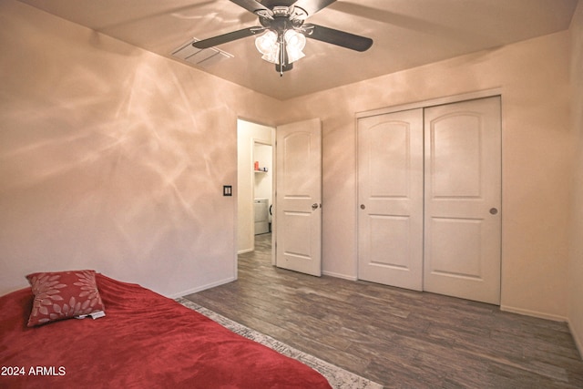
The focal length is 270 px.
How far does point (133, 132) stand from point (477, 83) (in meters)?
3.40

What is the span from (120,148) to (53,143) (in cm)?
47

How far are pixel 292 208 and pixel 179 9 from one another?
2.63m

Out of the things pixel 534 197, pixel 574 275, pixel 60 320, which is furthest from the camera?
pixel 534 197

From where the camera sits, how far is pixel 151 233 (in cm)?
271

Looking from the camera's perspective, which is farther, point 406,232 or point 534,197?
point 406,232

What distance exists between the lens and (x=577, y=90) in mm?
2070

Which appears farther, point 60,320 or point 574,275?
point 574,275

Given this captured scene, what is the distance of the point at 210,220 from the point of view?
323cm

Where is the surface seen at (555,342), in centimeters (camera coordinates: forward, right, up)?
(204, 196, -110)

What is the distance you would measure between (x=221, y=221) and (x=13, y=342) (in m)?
2.20

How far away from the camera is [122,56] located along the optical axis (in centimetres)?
250

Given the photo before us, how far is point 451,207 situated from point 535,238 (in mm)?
714

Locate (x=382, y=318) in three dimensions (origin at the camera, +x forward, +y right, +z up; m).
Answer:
(2.44, 0.81, -1.11)

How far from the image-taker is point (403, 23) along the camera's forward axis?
225cm

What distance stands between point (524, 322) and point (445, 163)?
1.58 meters

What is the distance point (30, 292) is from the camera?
1581mm

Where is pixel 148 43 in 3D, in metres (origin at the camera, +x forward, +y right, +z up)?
(2.54, -1.33, 1.41)

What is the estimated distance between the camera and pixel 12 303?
1476mm

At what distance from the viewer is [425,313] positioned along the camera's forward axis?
8.29 ft

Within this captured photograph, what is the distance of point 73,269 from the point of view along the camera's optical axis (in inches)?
86.9

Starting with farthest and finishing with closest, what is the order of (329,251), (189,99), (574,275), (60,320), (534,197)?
(329,251) > (189,99) > (534,197) > (574,275) > (60,320)

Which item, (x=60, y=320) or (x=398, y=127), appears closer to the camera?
(x=60, y=320)
